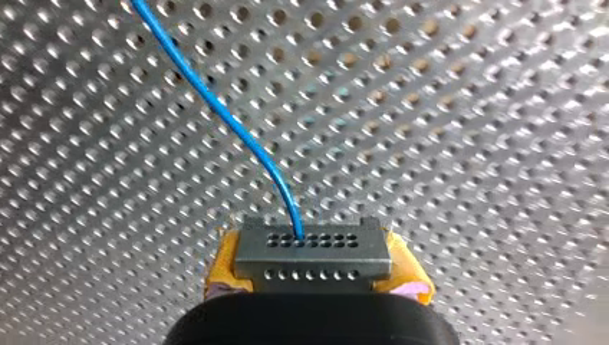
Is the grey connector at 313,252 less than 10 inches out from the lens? Yep.
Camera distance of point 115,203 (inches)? Roughly 12.3 inches.
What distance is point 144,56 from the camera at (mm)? Roughly 250 millimetres.
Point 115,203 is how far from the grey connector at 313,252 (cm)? Roughly 24.3 centimetres.
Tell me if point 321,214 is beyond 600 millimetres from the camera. Nope.
